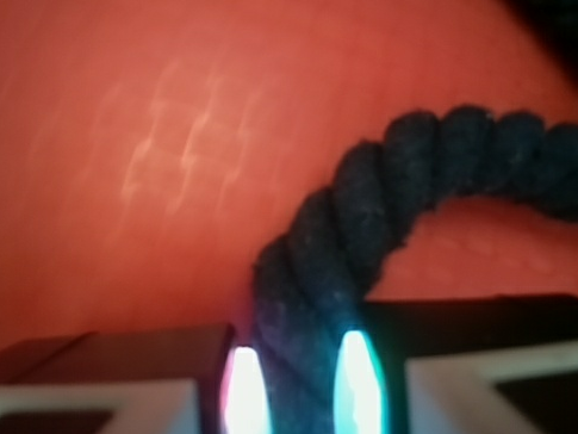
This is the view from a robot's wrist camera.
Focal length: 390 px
Can you tell how far the spot at pixel 107,305 is from the camera?

83mm

Let me check the distance from the spot at pixel 225,290 to the spot at pixel 162,206.

23mm

does the camera sit more than 40mm from the spot at pixel 162,206
Answer yes or no.

yes

How far does the spot at pixel 225,290 lie from the point of view of this shot?

88mm

quick q: the spot at pixel 97,143 under 200mm from the cam? Answer yes or no.

yes

What's the range from the camera to the spot at pixel 460,283?

99mm

